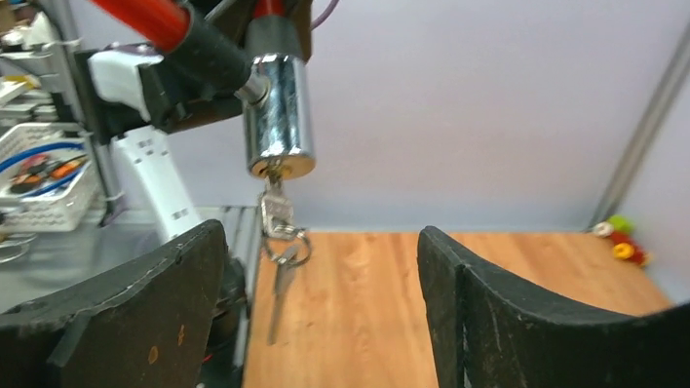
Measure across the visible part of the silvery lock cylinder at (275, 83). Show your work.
True size: about 6.3 cm
Edge pixels: (270, 15), (282, 179)
Apparent size = sqrt((282 - 270)^2 + (179 - 15)^2) = 164 px
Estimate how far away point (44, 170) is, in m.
0.873
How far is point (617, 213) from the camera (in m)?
0.866
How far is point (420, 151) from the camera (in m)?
0.801
